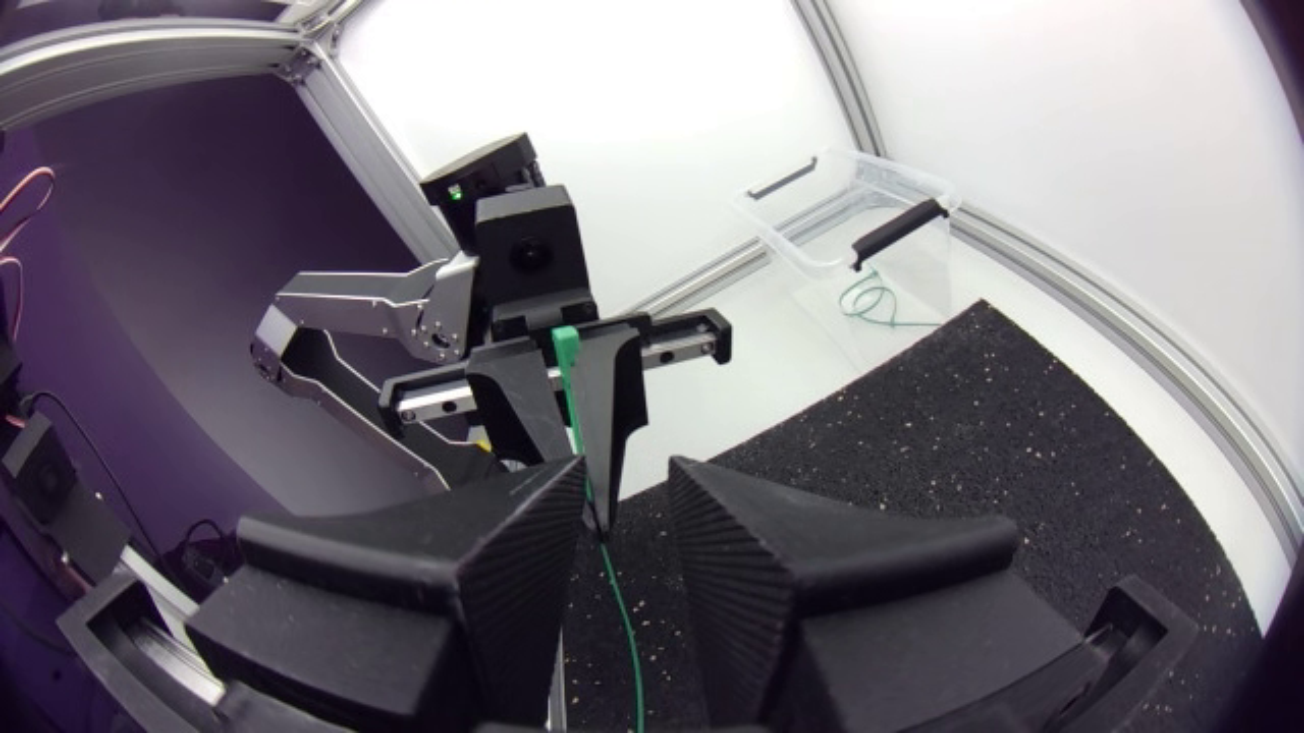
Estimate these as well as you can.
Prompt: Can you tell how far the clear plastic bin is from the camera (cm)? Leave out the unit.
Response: 74.9

